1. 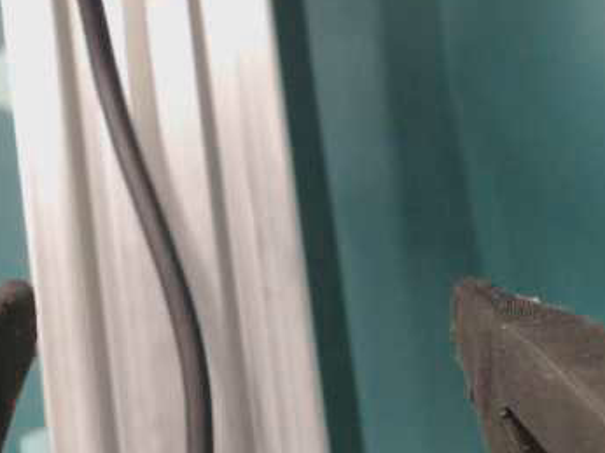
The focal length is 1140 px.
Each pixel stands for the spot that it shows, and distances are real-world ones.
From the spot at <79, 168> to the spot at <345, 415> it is 8.6 centimetres.
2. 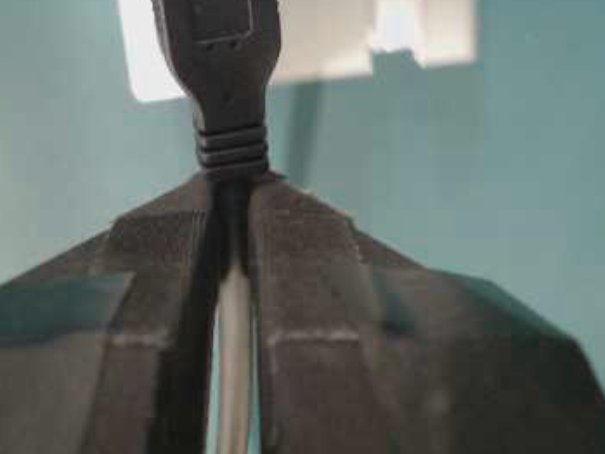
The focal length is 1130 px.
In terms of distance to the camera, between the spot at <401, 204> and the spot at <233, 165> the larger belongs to the spot at <401, 204>.
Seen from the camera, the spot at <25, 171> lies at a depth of 21.6 centimetres.
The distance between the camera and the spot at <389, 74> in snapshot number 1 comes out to 28.4 centimetres.
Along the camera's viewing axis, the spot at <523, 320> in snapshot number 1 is 12.9 centimetres out.
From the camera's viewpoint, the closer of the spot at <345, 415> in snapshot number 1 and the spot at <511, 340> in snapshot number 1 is the spot at <511, 340> in snapshot number 1.
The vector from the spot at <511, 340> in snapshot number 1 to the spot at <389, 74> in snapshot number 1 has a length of 16.5 centimetres.
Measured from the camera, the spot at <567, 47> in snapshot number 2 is 22.4 centimetres away.
